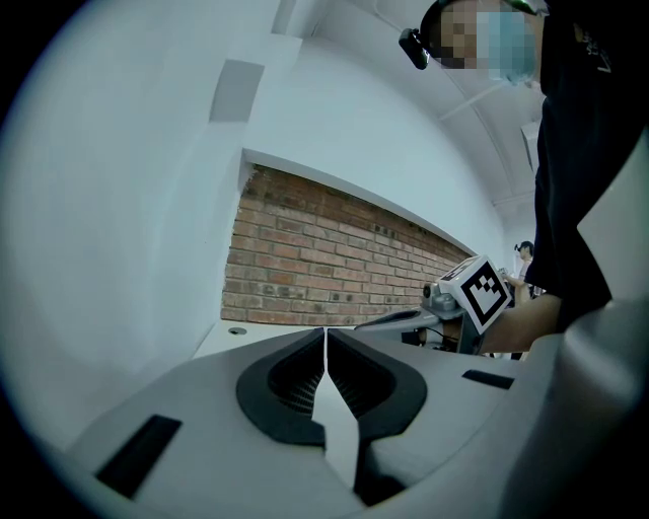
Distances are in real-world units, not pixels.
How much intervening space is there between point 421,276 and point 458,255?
797 millimetres

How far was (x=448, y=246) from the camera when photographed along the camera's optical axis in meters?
1.24

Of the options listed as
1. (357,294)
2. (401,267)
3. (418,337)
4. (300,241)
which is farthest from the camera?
(401,267)

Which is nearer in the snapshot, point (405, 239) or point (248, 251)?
point (248, 251)

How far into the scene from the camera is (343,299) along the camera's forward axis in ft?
2.54

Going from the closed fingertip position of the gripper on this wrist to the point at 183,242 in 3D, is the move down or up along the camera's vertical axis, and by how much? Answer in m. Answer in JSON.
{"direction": "up", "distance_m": 0.101}

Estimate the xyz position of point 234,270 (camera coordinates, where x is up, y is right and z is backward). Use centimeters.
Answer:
(-4.6, -37.3, -58.1)

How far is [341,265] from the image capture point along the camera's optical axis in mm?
777

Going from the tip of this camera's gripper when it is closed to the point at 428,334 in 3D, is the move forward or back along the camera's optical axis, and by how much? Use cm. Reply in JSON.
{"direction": "forward", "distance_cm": 3.5}

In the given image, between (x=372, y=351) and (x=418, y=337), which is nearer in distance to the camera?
(x=372, y=351)

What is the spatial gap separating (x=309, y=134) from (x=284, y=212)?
1.219 feet

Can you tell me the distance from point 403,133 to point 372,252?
2.906ft

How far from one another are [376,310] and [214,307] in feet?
2.70

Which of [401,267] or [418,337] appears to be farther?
[401,267]

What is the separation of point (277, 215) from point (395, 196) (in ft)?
2.02

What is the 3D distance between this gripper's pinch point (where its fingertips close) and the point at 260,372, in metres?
0.07

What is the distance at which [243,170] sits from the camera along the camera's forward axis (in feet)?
1.82

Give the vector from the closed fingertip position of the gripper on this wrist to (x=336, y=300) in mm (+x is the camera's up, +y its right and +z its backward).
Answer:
(-157, 49, -649)

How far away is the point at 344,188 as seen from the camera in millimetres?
692

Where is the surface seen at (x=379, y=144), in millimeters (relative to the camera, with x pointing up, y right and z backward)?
(648, 309, -719)

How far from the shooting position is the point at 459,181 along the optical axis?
1162 mm

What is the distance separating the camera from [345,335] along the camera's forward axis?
9.4 centimetres

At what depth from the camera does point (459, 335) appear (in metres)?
0.13

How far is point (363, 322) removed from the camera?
32.35 inches

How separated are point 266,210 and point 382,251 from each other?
2.234 feet

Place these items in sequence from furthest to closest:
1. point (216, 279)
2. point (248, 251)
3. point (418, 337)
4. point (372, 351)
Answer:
point (248, 251) > point (216, 279) > point (418, 337) > point (372, 351)

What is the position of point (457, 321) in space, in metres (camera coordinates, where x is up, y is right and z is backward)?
(-0.070, 0.148, -0.132)
